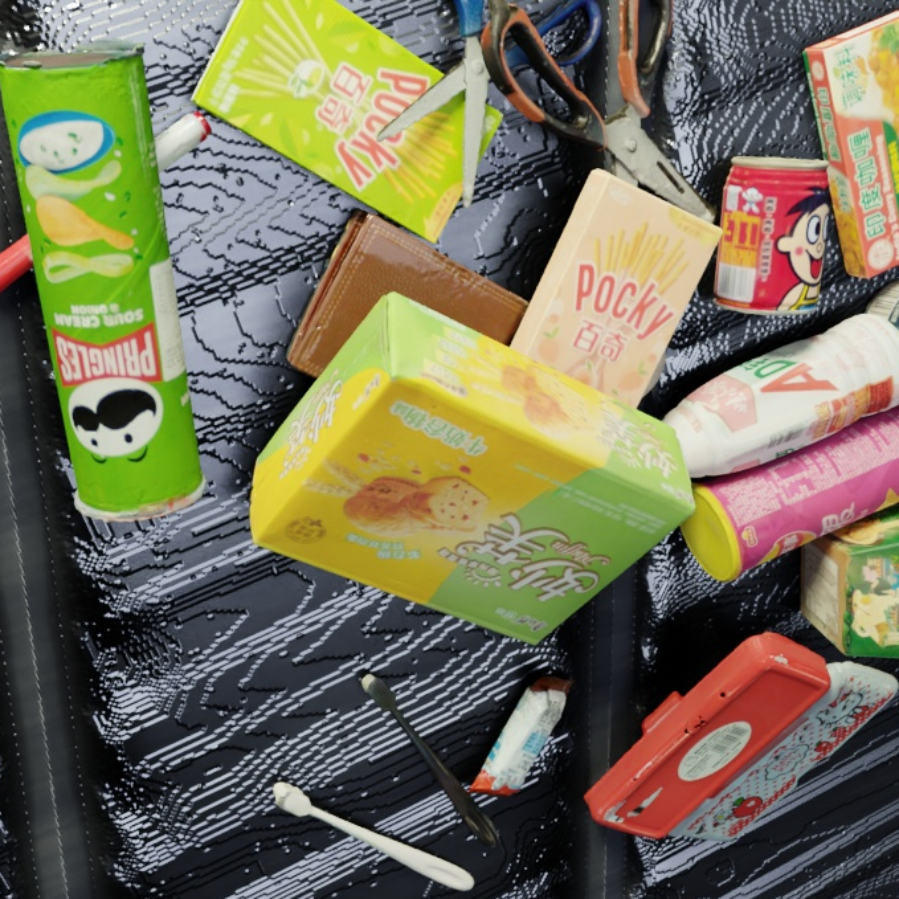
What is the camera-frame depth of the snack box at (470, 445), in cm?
70.7
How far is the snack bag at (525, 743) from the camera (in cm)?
84.3
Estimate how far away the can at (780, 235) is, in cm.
77.2
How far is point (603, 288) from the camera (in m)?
0.71
